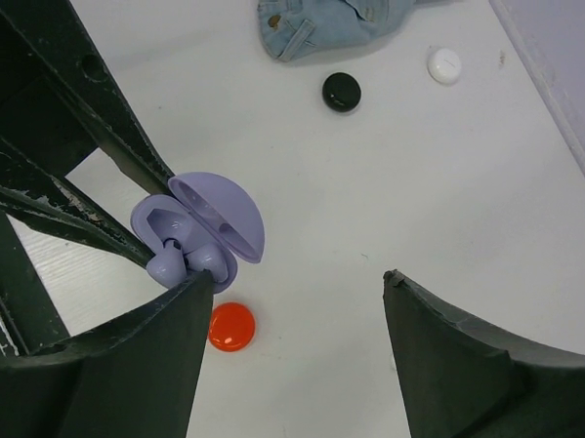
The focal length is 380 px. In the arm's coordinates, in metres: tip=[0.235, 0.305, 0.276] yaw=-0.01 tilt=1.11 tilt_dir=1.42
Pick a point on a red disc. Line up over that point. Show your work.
Red disc: pixel (231, 327)
Going straight down, the gripper lands at: (228, 299)
Gap right in the picture: about 0.002 m
Gap up in the picture: about -0.027 m
Picture right, in the arm's axes = (cos(yaw), sin(yaw)) = (cos(-0.01), sin(-0.01)) = (1.000, -0.010)
Picture up, in the arm's axes = (-sin(yaw), cos(yaw)) = (0.010, 1.000)
Move = gap right * picture right + gap up * picture up = 0.002 * (1.000, -0.010) + (-0.027) * (0.010, 1.000) = (0.002, -0.027) m
New position = tip + move = (0.235, 0.305) + (0.002, -0.027) = (0.237, 0.278) m
Length of the move = sqrt(0.002^2 + (-0.027)^2) = 0.027 m
Lined up to begin with (within 0.02 m)? 0.027 >= 0.02, so no
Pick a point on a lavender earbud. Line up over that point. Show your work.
Lavender earbud: pixel (167, 267)
Going straight down, the gripper lands at: (228, 299)
Gap right in the picture: about -0.049 m
Gap up in the picture: about 0.004 m
Picture right, in the arm's axes = (cos(yaw), sin(yaw)) = (cos(-0.01), sin(-0.01)) = (1.000, -0.010)
Picture up, in the arm's axes = (-sin(yaw), cos(yaw)) = (0.010, 1.000)
Move = gap right * picture right + gap up * picture up = -0.049 * (1.000, -0.010) + 0.004 * (0.010, 1.000) = (-0.049, 0.004) m
New position = tip + move = (0.235, 0.305) + (-0.049, 0.004) = (0.186, 0.309) m
Length of the move = sqrt((-0.049)^2 + 0.004^2) = 0.049 m
Lined up to begin with (within 0.02 m)? 0.049 >= 0.02, so no
